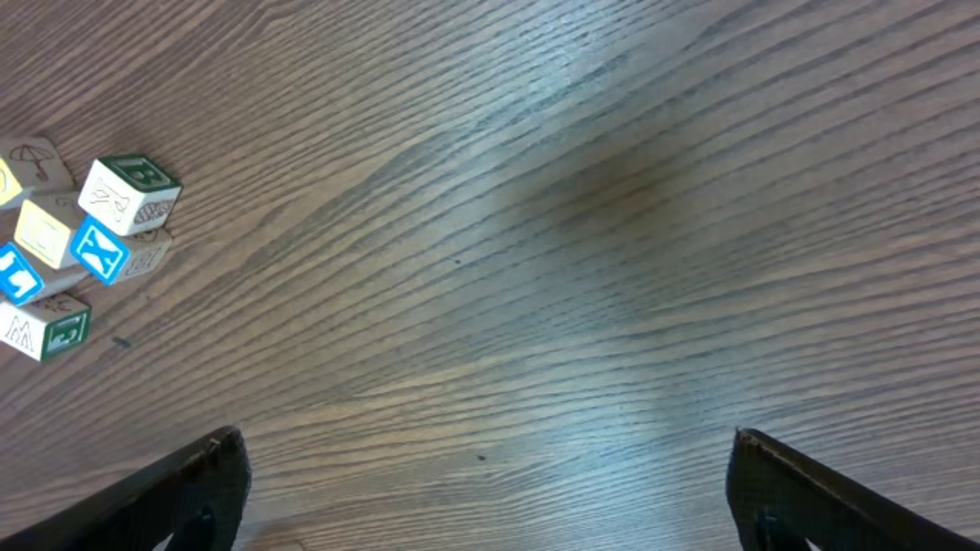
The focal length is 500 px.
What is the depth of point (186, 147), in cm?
27.1
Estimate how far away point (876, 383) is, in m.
0.238
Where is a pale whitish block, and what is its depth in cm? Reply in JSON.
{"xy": [52, 215], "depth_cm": 26.7}
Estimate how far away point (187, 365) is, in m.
0.319
